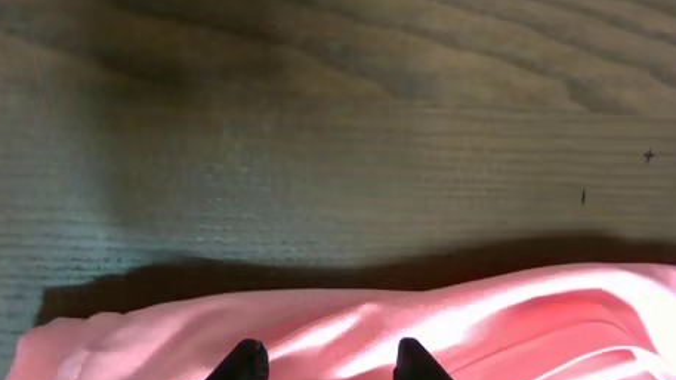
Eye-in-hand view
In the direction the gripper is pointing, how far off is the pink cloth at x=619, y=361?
In the pointing direction, the distance still to close between the jaws and the pink cloth is 0.071 meters.

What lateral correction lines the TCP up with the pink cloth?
Taken left-right from the claw, the pink cloth is located 0.120 meters to the right.

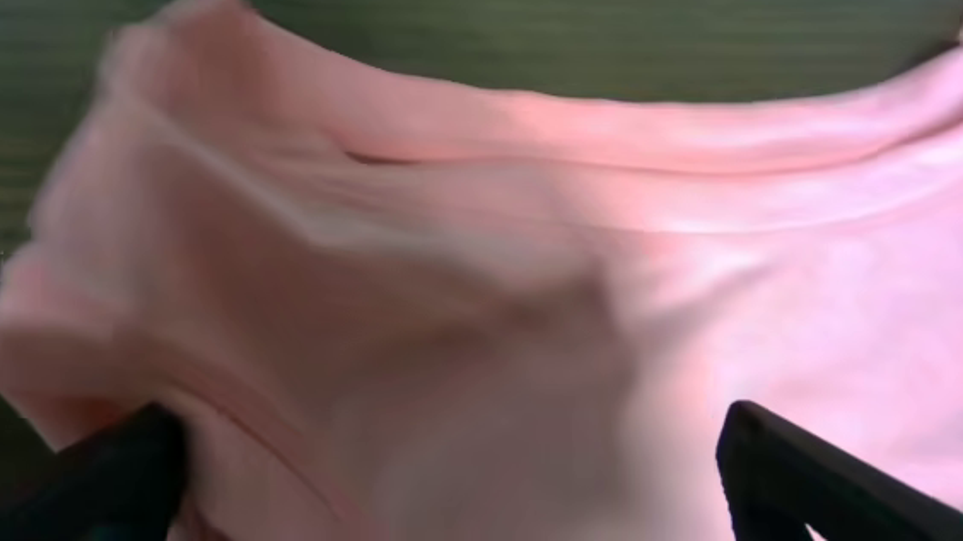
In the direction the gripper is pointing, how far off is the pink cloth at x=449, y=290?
In the pointing direction, the distance still to close between the jaws and the pink cloth is 0.029 meters.

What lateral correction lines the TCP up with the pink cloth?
Taken left-right from the claw, the pink cloth is located 0.002 meters to the right.

